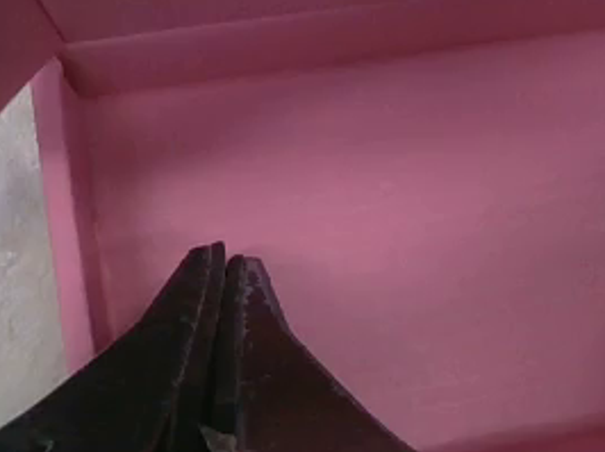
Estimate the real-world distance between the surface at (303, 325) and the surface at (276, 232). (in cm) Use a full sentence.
In the real scene, the surface at (303, 325) and the surface at (276, 232) are separated by 1.8 centimeters, point to point.
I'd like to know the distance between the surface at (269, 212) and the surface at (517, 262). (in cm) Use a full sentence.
A straight line from the surface at (269, 212) to the surface at (517, 262) would be 4.8 centimeters long.
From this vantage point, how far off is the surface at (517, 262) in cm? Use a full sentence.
The z-distance from the camera to the surface at (517, 262) is 17.1 centimeters.
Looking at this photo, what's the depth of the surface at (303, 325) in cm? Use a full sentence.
The surface at (303, 325) is at a depth of 16.6 centimeters.
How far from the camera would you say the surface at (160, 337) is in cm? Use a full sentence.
The surface at (160, 337) has a depth from the camera of 10.6 centimeters.
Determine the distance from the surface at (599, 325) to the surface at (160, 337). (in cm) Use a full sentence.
The actual distance between the surface at (599, 325) and the surface at (160, 337) is close to 9.9 centimeters.
